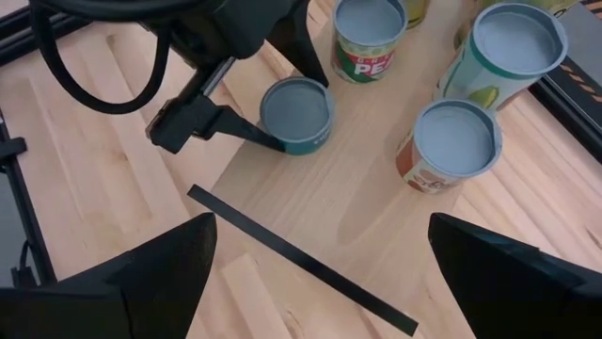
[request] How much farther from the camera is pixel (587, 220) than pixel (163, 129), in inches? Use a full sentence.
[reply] The distance from the camera to pixel (587, 220) exceeds that to pixel (163, 129) by 7.9 inches.
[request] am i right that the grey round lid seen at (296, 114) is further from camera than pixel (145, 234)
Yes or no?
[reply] no
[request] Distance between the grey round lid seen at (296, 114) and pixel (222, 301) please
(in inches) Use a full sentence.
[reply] The Euclidean distance from the grey round lid seen at (296, 114) to pixel (222, 301) measures 10.5 inches.
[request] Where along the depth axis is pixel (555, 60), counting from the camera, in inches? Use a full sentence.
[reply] From the lens, pixel (555, 60) is about 8.4 inches away.
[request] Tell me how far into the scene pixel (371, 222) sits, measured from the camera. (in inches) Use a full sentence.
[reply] As far as I can tell, pixel (371, 222) is 10.5 inches from the camera.
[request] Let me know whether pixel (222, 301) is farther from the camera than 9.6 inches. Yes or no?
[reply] yes
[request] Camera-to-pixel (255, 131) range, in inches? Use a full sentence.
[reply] From where the picture was taken, pixel (255, 131) is about 9.7 inches away.
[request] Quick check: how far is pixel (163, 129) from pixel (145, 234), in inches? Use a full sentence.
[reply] Going straight from pixel (163, 129) to pixel (145, 234) covers 11.1 inches.
